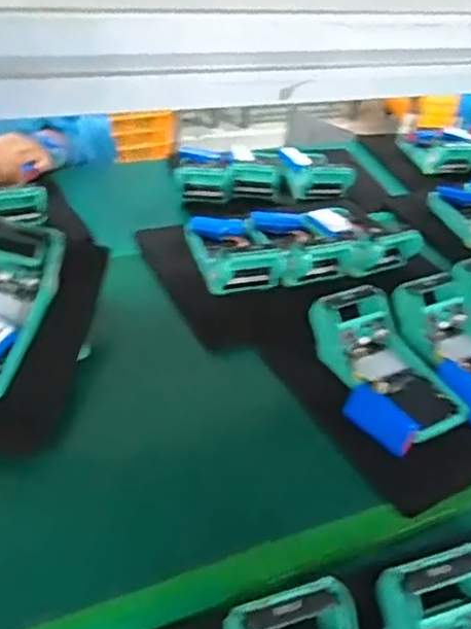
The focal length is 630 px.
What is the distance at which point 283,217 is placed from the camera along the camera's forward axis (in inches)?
33.82

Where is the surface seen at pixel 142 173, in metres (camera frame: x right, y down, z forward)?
(-0.167, -0.255, 1.145)

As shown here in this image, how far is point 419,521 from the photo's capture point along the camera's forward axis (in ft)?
1.703

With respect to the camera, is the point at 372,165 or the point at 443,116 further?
the point at 443,116

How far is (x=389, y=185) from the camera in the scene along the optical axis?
107.1 centimetres

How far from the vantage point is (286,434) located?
672 mm

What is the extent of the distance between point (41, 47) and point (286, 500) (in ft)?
1.734

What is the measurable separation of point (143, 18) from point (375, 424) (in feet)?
1.361

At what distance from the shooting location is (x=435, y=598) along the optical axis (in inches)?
17.31

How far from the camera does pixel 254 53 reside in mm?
282

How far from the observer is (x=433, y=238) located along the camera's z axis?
0.975 metres

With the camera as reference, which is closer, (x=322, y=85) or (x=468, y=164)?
(x=322, y=85)

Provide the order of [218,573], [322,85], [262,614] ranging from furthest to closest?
1. [218,573]
2. [262,614]
3. [322,85]

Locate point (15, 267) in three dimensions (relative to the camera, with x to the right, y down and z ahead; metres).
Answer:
(-0.214, -0.047, 0.628)

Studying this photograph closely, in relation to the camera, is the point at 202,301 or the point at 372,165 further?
the point at 372,165

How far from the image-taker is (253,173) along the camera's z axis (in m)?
0.969

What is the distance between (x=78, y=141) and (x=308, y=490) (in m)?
0.724

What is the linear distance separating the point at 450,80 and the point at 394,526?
34.6 cm

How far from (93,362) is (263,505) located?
0.791 feet

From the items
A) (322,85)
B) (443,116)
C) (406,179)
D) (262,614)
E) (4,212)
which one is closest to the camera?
(322,85)

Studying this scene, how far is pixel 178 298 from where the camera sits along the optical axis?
2.983ft

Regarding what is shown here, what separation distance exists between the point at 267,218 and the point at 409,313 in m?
0.263

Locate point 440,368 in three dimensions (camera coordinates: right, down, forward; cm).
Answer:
(20.8, 5.4, 63.1)
